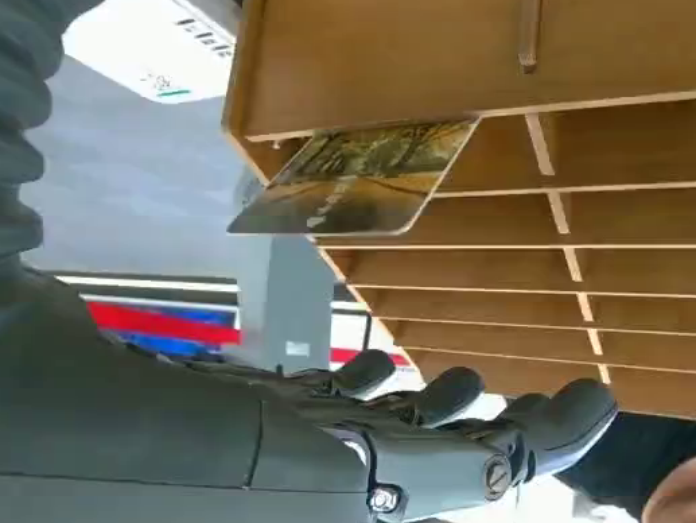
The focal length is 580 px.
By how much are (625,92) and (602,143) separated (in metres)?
0.03

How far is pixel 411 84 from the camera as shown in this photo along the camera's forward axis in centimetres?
15.9

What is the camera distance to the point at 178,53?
22.6 cm

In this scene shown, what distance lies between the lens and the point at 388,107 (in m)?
0.16

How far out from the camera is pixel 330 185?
0.15m

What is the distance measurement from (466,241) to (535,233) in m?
0.02

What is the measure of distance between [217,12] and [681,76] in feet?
0.48

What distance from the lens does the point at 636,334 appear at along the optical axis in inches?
8.46

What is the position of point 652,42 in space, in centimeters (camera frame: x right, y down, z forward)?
(6.8, -5.0, 12.2)

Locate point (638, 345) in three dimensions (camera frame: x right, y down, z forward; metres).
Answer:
(0.114, 0.033, 0.214)

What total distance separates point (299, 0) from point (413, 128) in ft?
0.22

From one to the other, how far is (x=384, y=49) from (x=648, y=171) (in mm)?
80

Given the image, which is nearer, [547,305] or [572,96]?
[572,96]

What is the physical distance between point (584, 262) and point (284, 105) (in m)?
0.11

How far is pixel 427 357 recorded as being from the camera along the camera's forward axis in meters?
0.29

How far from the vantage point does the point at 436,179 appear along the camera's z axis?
131 mm

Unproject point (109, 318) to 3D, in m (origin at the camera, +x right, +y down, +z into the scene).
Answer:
(-0.503, 0.123, 1.332)

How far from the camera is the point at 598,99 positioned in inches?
5.02

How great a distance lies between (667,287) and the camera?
0.17 meters

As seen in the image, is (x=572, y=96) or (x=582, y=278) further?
(x=582, y=278)
